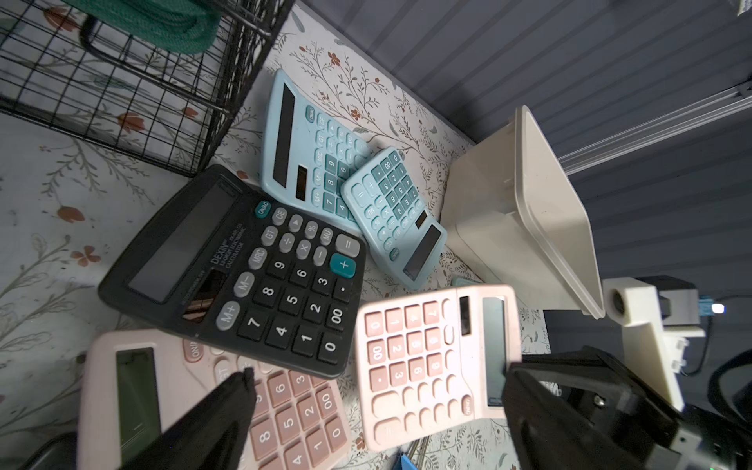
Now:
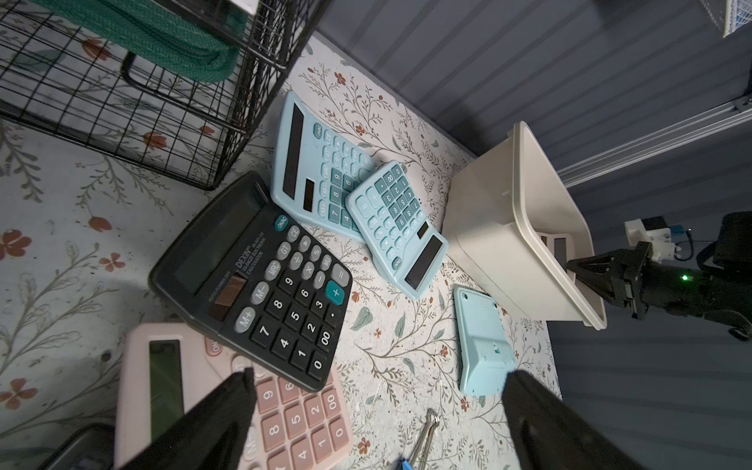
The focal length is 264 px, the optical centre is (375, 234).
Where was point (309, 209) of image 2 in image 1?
[302, 198]
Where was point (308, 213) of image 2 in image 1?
[301, 202]
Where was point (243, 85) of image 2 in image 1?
[228, 63]
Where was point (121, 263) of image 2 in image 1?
[96, 256]
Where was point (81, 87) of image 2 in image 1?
[43, 60]
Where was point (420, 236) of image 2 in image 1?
[418, 226]
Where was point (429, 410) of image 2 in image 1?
hidden
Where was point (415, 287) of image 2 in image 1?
[413, 278]
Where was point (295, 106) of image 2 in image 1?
[285, 86]
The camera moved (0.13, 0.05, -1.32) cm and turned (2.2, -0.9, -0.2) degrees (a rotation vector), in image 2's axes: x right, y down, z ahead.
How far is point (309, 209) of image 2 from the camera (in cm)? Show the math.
Same point in image 1: (302, 198)
Lens distortion: small
With the camera's turn undone = (302, 198) rotated by (-2.2, 0.9, 0.2) degrees = (307, 208)
Disparity in x = 307 - 309 = -2 px, too small to triangulate
Estimated depth: about 26.4 cm
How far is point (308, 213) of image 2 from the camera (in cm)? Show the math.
Same point in image 1: (301, 202)
Lens distortion: small
With the camera's turn undone = (301, 202) rotated by (-2.2, 0.9, 0.2) degrees = (306, 212)
Disparity in x = 306 - 308 = -2 px, too small to triangulate
Estimated depth: about 26.3 cm
